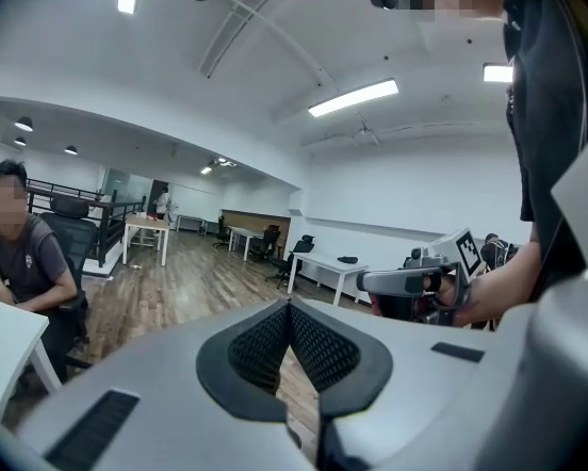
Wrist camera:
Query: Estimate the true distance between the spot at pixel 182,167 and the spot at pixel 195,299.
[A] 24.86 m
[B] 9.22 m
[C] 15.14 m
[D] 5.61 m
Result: D
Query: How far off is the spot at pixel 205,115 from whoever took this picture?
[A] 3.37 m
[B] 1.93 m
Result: B
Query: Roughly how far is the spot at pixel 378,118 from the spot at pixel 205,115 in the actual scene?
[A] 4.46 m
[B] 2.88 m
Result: B
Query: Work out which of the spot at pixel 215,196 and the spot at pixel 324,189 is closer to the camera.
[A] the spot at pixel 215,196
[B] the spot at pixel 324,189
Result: B
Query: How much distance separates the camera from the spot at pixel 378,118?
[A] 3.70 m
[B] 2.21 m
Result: B
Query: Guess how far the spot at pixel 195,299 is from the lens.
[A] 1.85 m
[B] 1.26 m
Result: A
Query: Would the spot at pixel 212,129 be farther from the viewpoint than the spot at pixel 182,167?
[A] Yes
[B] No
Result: B
